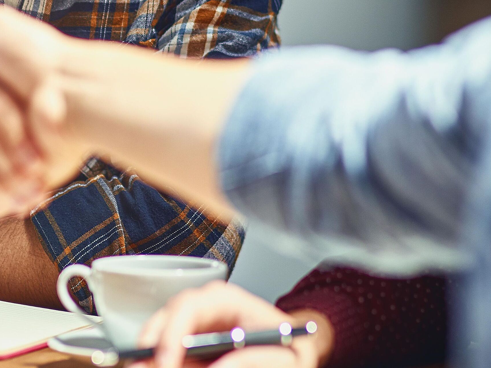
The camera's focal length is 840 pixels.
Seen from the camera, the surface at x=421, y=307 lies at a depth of 63.9 cm.
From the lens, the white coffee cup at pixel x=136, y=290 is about 55.8 cm away.
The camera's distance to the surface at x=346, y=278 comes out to 64.5 cm.
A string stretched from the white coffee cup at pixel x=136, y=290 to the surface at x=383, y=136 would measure 22.4 cm.
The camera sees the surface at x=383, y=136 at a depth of 38.9 cm.
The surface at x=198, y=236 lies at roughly 92.2 cm from the camera.
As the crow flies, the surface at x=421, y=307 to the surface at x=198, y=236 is 32.2 cm.
